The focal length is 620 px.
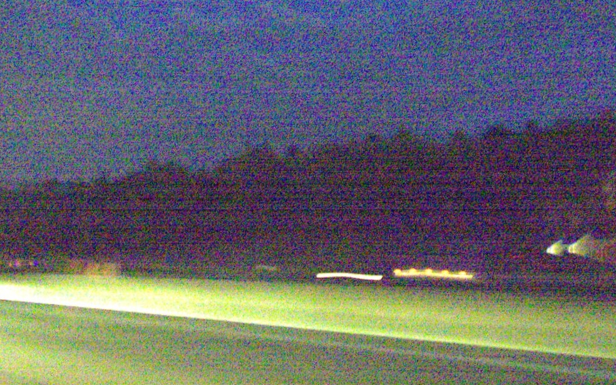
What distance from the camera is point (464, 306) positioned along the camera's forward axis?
9719 millimetres

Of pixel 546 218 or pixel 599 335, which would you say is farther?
pixel 546 218

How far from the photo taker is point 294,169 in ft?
175

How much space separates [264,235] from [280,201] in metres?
2.80

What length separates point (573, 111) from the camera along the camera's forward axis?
43100 millimetres

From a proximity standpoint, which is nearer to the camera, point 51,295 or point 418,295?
point 418,295

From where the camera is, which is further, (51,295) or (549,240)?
(549,240)

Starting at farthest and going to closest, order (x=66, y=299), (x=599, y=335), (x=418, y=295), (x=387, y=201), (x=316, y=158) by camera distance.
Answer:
(x=316, y=158)
(x=387, y=201)
(x=66, y=299)
(x=418, y=295)
(x=599, y=335)

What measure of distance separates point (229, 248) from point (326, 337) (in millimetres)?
38294

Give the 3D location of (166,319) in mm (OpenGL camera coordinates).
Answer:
(-3032, -2639, -13079)

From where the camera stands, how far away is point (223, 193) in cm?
5175

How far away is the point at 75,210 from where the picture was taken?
64.2 m

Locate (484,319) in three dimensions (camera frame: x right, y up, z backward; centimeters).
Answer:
(265, -187, -950)

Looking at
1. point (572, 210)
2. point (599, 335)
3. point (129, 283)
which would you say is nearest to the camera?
point (599, 335)

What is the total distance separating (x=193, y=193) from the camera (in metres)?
55.5

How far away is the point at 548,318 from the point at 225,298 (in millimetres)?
6555

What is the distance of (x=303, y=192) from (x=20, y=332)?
34.8 metres

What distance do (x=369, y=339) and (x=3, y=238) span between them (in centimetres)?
7045

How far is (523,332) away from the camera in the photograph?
904cm

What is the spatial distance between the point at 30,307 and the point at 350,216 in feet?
94.5

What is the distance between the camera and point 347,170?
44427 mm

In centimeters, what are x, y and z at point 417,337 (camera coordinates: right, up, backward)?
(174, -225, -997)

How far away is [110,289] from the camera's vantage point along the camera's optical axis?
1559cm
